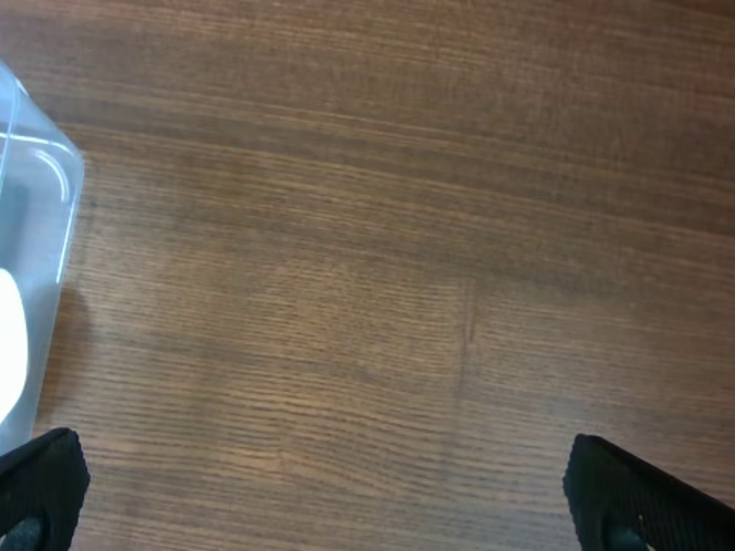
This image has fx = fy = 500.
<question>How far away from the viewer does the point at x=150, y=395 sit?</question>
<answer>Approximately 211mm.</answer>
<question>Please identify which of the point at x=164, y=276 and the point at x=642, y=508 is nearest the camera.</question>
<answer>The point at x=642, y=508.</answer>
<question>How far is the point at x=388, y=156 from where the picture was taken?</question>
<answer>Approximately 241mm.</answer>
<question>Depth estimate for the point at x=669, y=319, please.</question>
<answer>Approximately 249mm.</answer>
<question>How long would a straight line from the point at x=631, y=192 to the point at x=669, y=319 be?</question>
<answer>Approximately 64mm.</answer>
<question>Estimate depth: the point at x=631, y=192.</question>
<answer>Approximately 256mm.</answer>
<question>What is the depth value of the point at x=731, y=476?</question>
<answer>Approximately 242mm.</answer>
